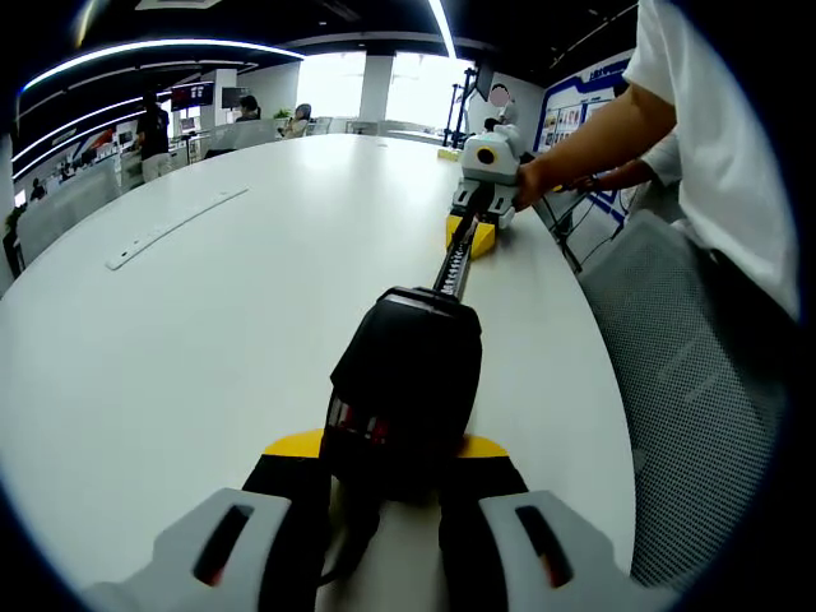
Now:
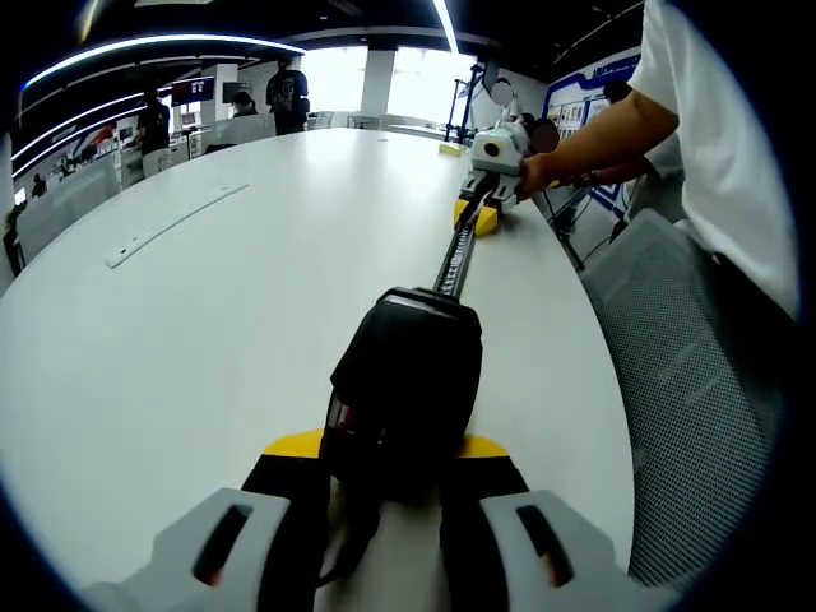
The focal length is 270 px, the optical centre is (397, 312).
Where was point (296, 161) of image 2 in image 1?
[296, 166]
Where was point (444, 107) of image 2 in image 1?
[442, 112]
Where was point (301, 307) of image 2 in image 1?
[301, 310]
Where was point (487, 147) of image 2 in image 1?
[481, 153]
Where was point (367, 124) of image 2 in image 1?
[366, 129]
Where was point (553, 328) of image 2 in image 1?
[552, 329]
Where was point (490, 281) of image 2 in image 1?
[488, 284]
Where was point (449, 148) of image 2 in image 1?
[447, 153]
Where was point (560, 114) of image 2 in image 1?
[557, 117]
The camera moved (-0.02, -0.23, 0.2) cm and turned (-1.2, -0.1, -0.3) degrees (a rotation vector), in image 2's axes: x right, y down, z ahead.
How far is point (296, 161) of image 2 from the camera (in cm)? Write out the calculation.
Same point in image 1: (296, 166)
Lens distortion: too large to triangulate
Depth ≈ 57.4 cm
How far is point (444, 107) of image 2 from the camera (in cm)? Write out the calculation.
Same point in image 1: (442, 112)
Lens distortion: too large to triangulate
Depth ≈ 405.6 cm
